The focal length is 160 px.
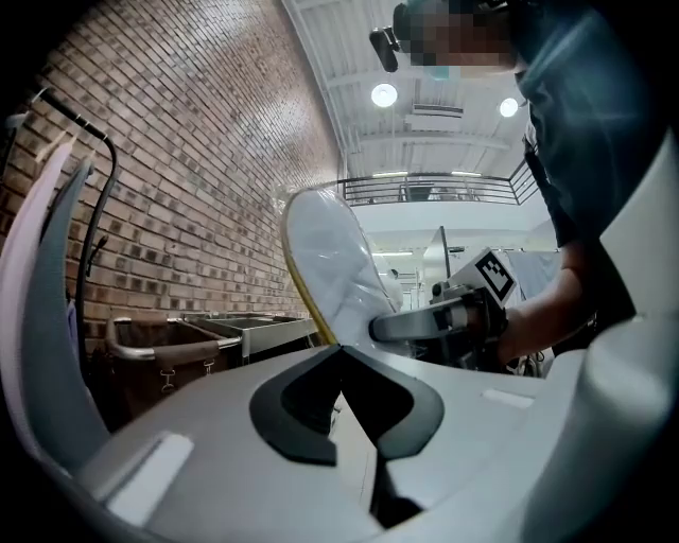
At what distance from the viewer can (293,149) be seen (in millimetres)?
1548

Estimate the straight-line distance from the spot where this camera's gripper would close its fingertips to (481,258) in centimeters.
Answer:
17.8

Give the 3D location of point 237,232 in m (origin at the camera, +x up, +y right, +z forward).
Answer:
(0.235, -0.654, 0.905)

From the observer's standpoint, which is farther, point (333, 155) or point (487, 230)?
point (333, 155)

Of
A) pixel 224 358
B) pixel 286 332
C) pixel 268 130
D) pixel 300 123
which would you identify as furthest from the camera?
pixel 300 123

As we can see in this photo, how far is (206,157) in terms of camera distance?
61.6 cm

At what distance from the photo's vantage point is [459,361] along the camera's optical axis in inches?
5.29

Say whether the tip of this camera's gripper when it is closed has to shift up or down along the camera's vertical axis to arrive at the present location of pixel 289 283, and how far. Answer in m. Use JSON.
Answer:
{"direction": "down", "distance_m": 0.085}

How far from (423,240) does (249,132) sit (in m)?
3.606

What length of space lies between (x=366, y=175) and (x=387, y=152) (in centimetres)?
105.9

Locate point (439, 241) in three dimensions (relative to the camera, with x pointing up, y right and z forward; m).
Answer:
(0.267, 0.939, 1.357)

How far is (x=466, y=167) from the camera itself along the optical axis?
4056 mm

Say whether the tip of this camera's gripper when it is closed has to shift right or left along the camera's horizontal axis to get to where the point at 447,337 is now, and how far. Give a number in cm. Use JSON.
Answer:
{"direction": "right", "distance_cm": 10.5}

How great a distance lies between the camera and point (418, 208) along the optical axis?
2.929m

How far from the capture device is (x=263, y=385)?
6.0 cm

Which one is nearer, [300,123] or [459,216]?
[300,123]

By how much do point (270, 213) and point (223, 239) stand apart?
52.5 cm

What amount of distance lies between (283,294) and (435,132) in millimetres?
5951

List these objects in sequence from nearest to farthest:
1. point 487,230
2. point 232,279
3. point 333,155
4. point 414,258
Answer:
point 232,279, point 487,230, point 333,155, point 414,258

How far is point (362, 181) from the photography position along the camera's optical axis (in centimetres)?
359.1

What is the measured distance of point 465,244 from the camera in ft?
10.697

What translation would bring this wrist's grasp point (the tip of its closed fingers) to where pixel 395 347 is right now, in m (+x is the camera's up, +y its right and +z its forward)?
(-0.033, 0.053, 0.052)

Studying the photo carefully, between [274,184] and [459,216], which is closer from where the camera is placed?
[274,184]

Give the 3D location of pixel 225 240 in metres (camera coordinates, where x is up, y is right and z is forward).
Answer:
(0.173, -0.671, 0.816)

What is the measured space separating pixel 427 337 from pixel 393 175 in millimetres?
4142

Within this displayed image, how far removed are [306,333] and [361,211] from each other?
2.926m

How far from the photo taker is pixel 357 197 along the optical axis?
345.5 centimetres
